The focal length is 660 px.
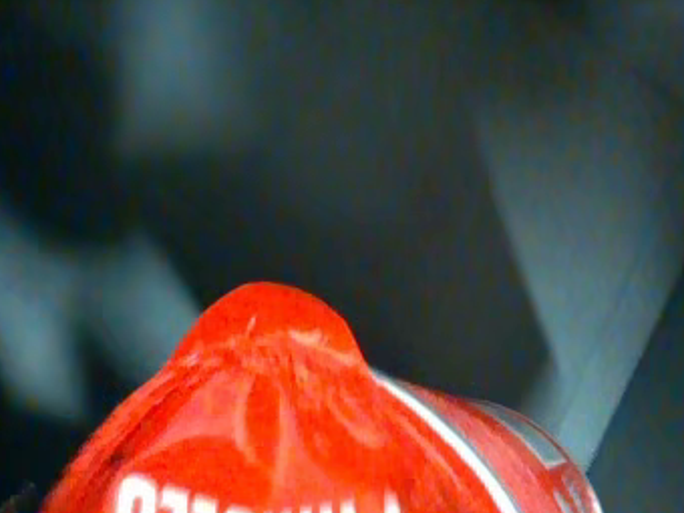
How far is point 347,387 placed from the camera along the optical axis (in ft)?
0.251

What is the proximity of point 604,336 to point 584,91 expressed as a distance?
0.243 feet

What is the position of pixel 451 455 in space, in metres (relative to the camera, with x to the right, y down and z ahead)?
(0.014, 0.025, 0.080)

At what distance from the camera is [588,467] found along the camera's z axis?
20.6 cm

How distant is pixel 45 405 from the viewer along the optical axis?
0.145 m

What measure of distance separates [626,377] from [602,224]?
0.052 metres

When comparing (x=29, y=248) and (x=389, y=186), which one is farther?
(x=389, y=186)

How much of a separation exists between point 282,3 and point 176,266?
0.212 feet

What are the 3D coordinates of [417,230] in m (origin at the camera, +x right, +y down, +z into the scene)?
(0.020, -0.007, 0.171)

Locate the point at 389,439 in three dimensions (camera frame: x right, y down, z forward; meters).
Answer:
(0.005, 0.021, 0.074)

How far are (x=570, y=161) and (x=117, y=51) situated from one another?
0.121 m

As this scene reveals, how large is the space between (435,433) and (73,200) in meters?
0.098

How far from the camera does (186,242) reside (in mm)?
151

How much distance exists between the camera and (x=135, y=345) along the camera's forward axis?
0.491 ft

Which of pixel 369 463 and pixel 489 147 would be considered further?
pixel 489 147

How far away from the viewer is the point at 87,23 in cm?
13.7

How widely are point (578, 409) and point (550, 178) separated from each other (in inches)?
2.88

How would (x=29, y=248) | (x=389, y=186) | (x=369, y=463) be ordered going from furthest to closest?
(x=389, y=186) → (x=29, y=248) → (x=369, y=463)

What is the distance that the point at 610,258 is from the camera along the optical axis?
7.70 inches

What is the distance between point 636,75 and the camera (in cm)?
18.6

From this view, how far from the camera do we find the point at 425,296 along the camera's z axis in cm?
17.5

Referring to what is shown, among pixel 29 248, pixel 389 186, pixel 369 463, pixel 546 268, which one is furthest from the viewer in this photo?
pixel 546 268

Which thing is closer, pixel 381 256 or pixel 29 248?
pixel 29 248
